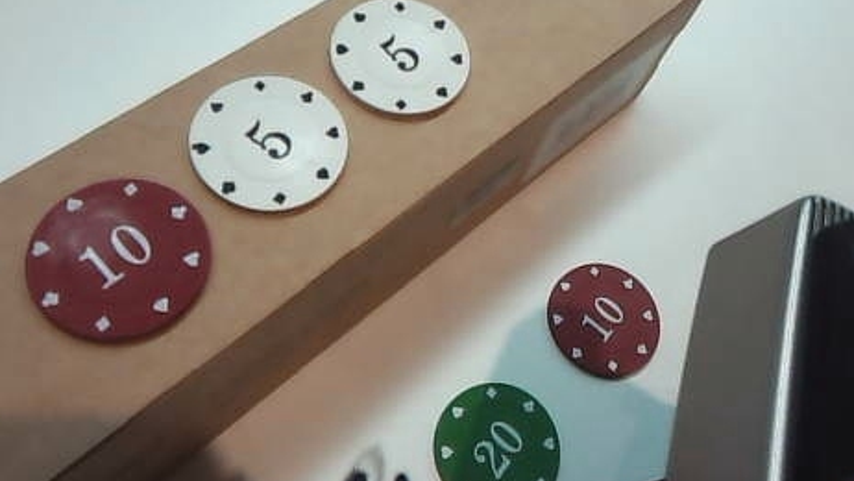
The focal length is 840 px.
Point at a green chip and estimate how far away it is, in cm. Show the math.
Position in the image: (498, 446)
Endpoints: (435, 451), (559, 451)
Size in the image = 559 - 435 = 124 px
Real size ≈ 3.8 cm
Depth = focal length * real size / size in the image = 840 * 3.8 / 124 = 25.7 cm
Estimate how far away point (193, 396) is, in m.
0.195
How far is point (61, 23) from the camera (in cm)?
29.1
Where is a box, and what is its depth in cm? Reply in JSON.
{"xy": [8, 433], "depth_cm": 17.0}
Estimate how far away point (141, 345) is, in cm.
18.3
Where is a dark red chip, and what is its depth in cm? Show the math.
Position in the image: (119, 258)
Endpoints: (118, 180), (118, 339)
Size in the image = 339 - 180 = 159 px
Real size ≈ 3.8 cm
Depth = focal length * real size / size in the image = 840 * 3.8 / 159 = 20.1 cm
